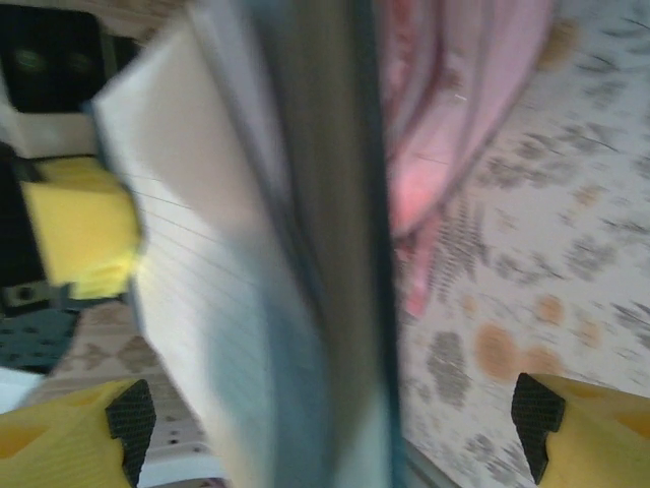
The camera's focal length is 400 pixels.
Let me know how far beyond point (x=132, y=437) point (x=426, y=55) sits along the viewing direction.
6.4 inches
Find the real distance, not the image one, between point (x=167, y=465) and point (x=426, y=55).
17.2 inches
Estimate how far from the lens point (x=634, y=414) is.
2.8 inches
